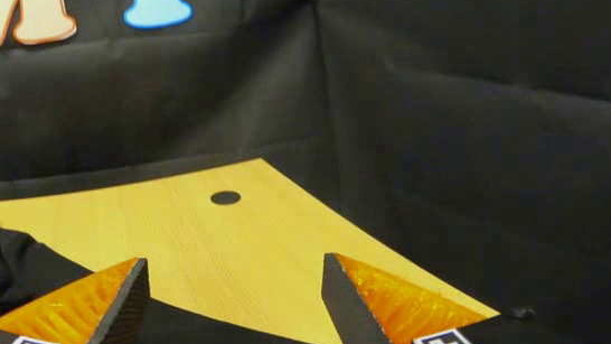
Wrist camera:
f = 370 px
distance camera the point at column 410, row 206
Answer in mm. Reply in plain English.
Looking through the camera, the point at column 410, row 206 is about 948 mm away.

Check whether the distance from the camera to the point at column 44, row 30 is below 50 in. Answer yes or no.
yes

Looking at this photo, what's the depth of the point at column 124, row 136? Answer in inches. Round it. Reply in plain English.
The z-distance from the camera to the point at column 124, row 136 is 32 in.

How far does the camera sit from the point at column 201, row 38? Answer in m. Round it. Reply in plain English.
Along the camera's viewing axis, the point at column 201, row 38 is 0.82 m out.

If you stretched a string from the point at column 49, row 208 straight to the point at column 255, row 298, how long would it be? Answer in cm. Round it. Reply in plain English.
The straight-line distance between the point at column 49, row 208 and the point at column 255, row 298 is 41 cm.

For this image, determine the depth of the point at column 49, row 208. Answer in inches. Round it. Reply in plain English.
The distance between the lens and the point at column 49, row 208 is 21 in.

